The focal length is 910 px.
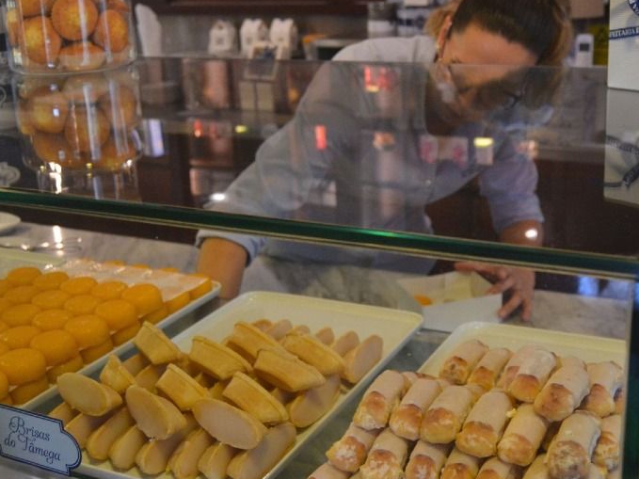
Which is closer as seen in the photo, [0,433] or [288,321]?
[0,433]

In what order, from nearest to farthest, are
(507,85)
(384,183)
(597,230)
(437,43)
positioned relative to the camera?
(597,230) < (384,183) < (507,85) < (437,43)

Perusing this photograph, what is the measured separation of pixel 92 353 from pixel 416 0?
2.82 metres

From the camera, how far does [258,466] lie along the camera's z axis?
0.82 metres

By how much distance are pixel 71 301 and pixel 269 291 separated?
0.85ft

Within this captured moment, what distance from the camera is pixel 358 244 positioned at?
62cm

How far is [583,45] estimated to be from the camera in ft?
9.95

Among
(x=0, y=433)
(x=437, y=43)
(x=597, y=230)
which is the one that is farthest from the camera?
(x=437, y=43)

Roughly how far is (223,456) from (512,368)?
278mm

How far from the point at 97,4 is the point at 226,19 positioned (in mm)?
3653

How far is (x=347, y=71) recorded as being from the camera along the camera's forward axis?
1268mm

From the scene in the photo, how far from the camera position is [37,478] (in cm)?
119

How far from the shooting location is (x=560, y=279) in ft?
4.16

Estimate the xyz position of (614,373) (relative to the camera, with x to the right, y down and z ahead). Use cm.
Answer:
(28, 13, 84)

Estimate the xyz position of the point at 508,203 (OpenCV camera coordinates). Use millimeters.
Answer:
(132, -25, 628)

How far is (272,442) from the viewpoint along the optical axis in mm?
838

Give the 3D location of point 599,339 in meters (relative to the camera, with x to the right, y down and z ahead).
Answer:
(0.31, 0.11, 0.99)

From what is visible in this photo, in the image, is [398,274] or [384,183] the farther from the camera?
[398,274]

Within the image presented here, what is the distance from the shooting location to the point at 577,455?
0.70 m

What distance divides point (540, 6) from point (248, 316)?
113 centimetres

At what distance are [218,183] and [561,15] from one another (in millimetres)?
1498

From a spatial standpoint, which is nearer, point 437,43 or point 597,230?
point 597,230

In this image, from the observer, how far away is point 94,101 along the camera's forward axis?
1.09 meters
